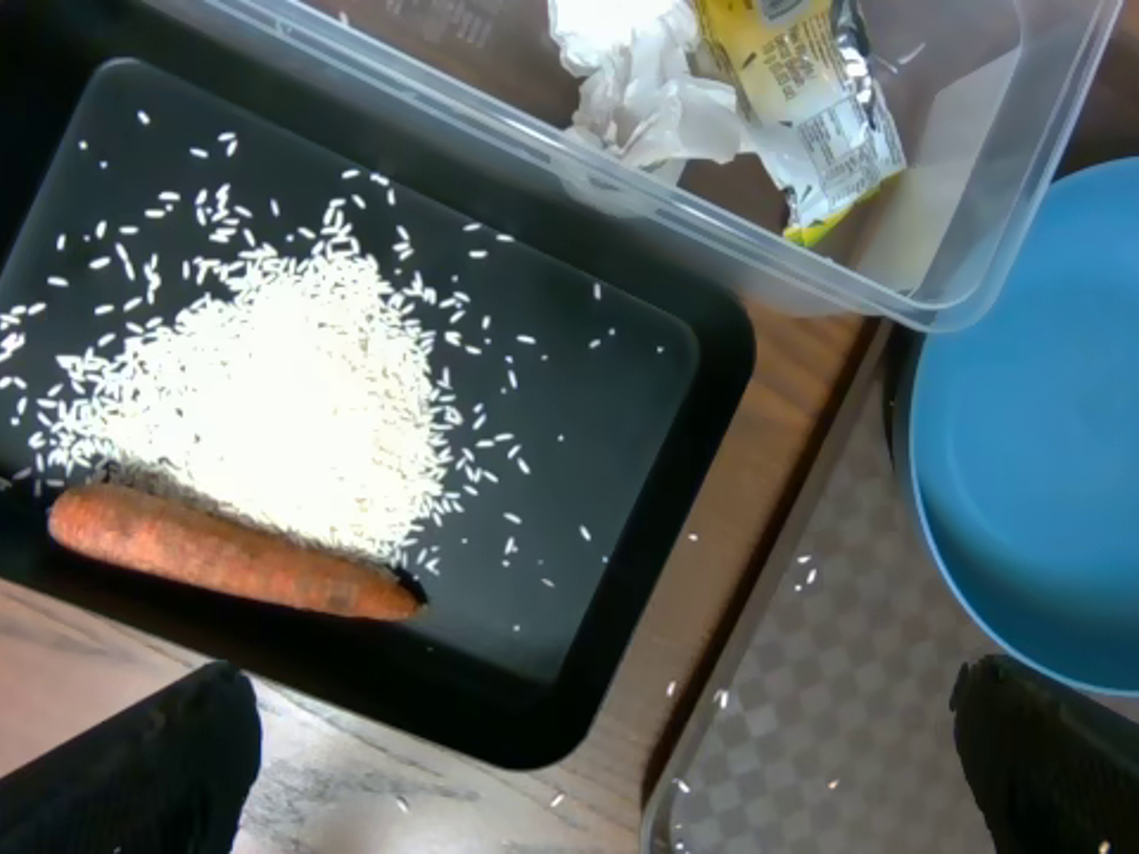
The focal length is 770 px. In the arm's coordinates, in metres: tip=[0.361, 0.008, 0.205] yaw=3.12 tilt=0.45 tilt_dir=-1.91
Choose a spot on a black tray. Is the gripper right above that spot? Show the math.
Black tray: pixel (487, 679)
Spot straight below the gripper: (516, 498)
Offset right in the picture: about -0.010 m
Offset up in the picture: about -0.071 m
Picture right, in the arm's axes = (cos(yaw), sin(yaw)) = (cos(3.12), sin(3.12)) = (-1.000, 0.022)
Picture up, in the arm's axes = (-sin(yaw), cos(yaw)) = (-0.022, -1.000)
Move = offset right * picture right + offset up * picture up = -0.010 * (-1.000, 0.022) + (-0.071) * (-0.022, -1.000) = (0.012, 0.071) m
Target = tip + move = (0.361, 0.008) + (0.012, 0.071) = (0.373, 0.079) m
Distance to move = sqrt(0.012^2 + 0.071^2) = 0.072 m
Lined up (within 0.02 m)? 0.072 >= 0.02, so no
